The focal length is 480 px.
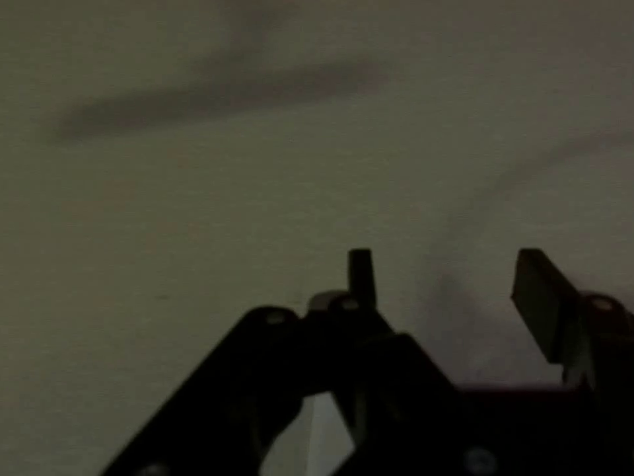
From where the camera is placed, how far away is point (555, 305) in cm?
13.0

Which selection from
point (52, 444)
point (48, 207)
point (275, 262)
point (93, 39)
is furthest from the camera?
point (93, 39)

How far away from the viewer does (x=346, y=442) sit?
0.625 ft

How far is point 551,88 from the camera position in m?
0.343

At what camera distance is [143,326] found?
23.8 cm

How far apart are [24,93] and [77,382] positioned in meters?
0.271

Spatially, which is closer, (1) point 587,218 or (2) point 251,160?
(1) point 587,218

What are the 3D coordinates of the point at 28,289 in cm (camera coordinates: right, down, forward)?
(-14.5, 2.6, 25.9)

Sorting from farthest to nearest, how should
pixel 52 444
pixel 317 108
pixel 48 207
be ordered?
pixel 317 108
pixel 48 207
pixel 52 444

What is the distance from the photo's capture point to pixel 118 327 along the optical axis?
0.784ft

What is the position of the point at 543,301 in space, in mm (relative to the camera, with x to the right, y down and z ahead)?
(67, 19, 139)

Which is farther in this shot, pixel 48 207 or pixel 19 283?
pixel 48 207

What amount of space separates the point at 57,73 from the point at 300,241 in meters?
0.280

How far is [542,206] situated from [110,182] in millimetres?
260

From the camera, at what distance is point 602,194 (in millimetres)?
268

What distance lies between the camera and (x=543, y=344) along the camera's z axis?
0.139 m

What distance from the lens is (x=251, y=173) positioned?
0.308 metres

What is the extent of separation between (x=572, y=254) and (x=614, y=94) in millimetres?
164

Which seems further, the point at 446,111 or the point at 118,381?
the point at 446,111

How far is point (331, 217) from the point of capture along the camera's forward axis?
27.6 centimetres

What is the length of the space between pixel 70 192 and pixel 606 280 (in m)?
0.308

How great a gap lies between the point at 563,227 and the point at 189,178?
0.222 meters

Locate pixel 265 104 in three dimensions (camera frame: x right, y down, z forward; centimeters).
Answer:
(-3.7, -9.8, 36.0)
